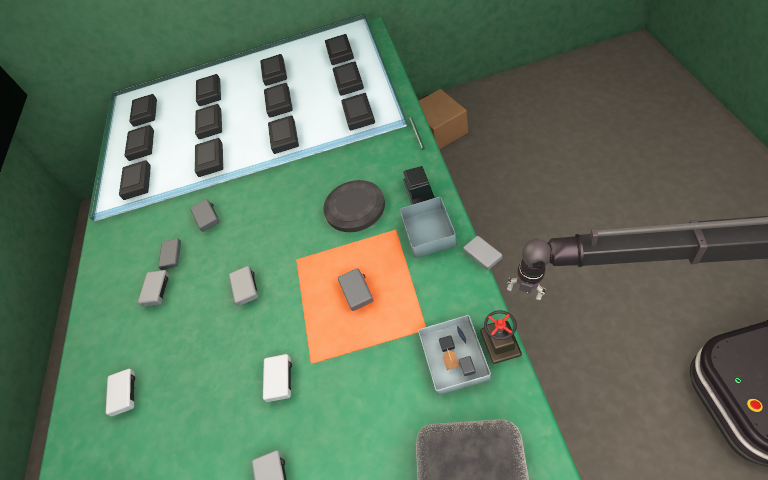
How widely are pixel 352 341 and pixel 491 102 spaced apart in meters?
2.331

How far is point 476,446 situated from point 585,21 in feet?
10.396

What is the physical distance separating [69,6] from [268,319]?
215.5 cm

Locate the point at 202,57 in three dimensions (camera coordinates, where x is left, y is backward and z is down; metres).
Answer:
(1.110, -3.093, -1.116)

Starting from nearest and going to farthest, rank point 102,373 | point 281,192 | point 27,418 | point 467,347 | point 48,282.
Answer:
point 467,347 → point 102,373 → point 281,192 → point 27,418 → point 48,282

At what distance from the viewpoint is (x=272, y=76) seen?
272.3 centimetres

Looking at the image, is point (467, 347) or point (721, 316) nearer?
point (467, 347)

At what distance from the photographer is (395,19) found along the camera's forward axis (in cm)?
317.6

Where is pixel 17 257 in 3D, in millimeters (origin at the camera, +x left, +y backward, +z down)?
(2142, -2955, 102)

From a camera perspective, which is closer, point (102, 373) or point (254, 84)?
point (102, 373)

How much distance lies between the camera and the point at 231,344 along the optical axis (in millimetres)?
1868

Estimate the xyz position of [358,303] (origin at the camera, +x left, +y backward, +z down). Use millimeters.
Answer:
(92, -1817, 228)

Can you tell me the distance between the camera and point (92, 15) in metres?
2.774

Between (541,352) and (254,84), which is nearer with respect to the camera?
(541,352)

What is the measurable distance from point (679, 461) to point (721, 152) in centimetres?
178.6

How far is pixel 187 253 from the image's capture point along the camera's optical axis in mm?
2174

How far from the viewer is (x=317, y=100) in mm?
2598

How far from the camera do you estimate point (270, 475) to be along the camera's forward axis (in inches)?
60.27

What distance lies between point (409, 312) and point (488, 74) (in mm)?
2453

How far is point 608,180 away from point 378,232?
162.5 centimetres

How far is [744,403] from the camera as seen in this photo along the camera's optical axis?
1887 mm

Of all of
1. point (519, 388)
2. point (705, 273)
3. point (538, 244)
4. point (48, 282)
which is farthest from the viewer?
point (48, 282)

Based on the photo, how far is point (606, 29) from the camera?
357.9cm
